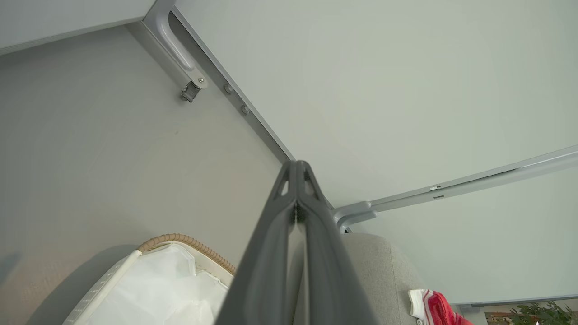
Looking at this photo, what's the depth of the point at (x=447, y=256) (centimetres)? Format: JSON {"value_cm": 105.0}
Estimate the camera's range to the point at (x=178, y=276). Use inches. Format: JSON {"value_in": 15.6}
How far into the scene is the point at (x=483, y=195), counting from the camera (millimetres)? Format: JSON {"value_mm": 794}
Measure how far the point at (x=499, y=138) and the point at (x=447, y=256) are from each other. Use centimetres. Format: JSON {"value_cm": 66.9}
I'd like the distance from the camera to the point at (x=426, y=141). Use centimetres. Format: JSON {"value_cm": 72.1}
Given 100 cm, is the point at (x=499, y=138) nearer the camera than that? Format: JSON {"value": true}
